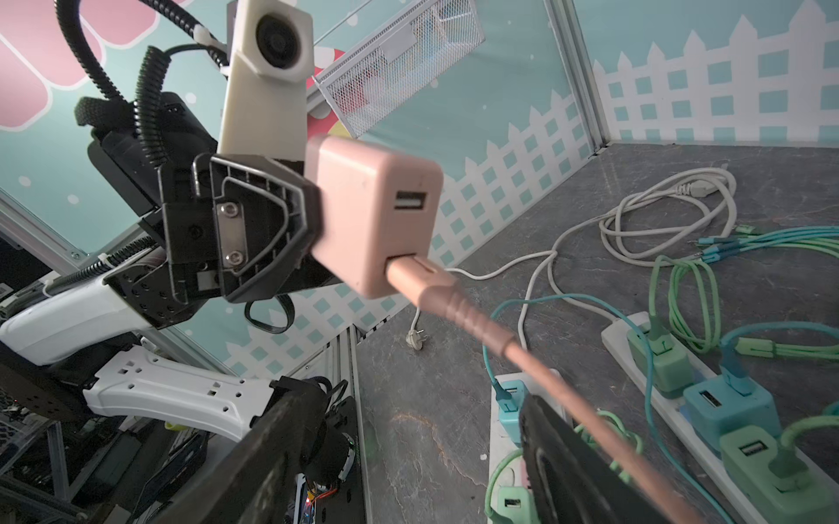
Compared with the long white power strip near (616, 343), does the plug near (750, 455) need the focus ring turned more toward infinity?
no
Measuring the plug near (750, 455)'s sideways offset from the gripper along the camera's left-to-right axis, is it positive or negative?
positive
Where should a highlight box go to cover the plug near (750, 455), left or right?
right
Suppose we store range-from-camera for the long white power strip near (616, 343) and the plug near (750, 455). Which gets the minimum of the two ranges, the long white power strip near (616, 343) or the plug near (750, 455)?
the plug
